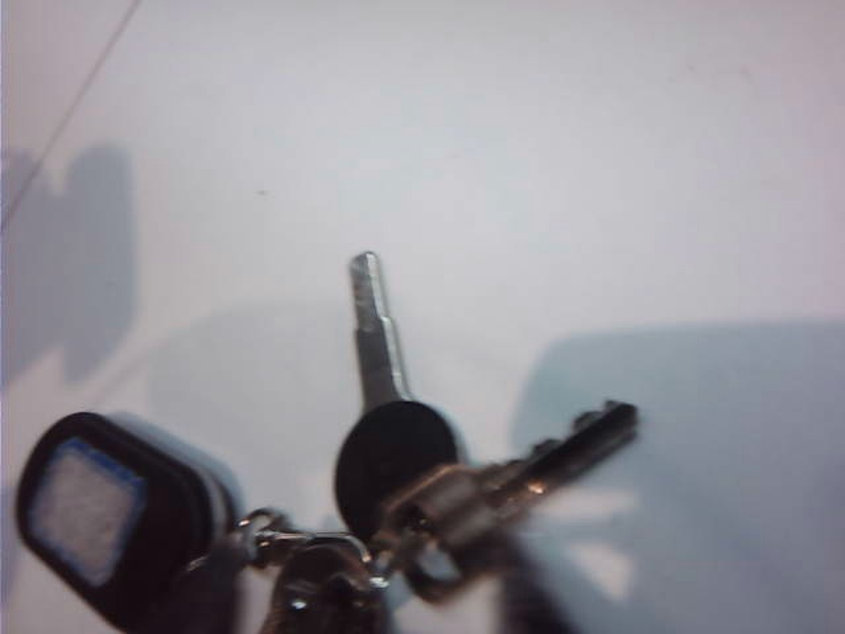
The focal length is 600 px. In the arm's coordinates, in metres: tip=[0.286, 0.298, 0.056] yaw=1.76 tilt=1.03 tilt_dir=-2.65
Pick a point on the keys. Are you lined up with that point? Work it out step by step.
Keys: at (435, 507)
Spot straight below the gripper: (417, 552)
Gap right in the image ≈ 0.005 m
Gap up in the image ≈ 0.007 m
Image right, in the arm's axes = (cos(yaw), sin(yaw)) = (cos(1.76), sin(1.76)) = (-0.188, 0.982)
Image up, in the arm's axes = (-sin(yaw), cos(yaw)) = (-0.982, -0.188)
Move = gap right × image right + gap up × image up = 0.005 × (-0.188, 0.982) + 0.007 × (-0.982, -0.188) = (-0.008, 0.004) m
Goal = tip + move = (0.286, 0.298) + (-0.008, 0.004) = (0.278, 0.302) m
Distance to move = √((-0.008)² + 0.004²) = 0.009 m
Lined up (within 0.02 m)? 0.009 < 0.02, so yes
